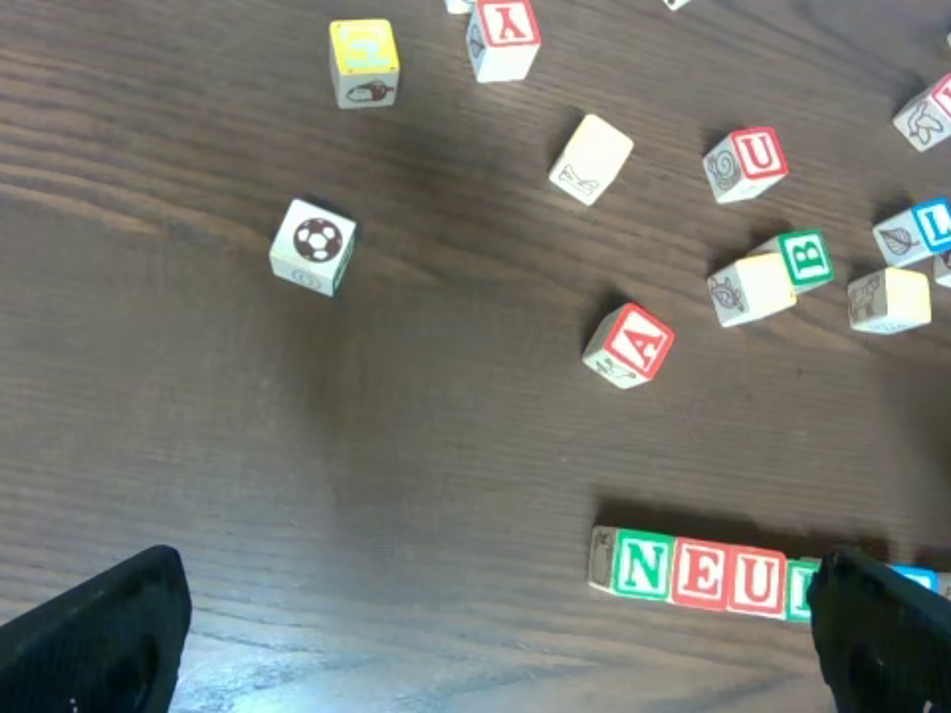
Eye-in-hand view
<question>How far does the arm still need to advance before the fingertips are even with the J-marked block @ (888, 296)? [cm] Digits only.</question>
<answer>26.9</answer>
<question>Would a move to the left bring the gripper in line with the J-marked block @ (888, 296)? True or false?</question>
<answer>false</answer>
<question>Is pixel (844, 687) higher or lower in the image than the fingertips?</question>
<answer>lower</answer>
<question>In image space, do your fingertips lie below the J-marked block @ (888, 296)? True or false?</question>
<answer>true</answer>
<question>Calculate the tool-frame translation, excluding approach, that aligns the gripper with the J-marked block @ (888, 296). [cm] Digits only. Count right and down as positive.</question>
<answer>[22.3, 5.5]</answer>
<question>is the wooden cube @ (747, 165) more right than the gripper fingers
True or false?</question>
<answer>true</answer>
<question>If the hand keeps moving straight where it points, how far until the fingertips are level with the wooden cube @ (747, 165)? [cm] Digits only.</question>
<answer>29.7</answer>
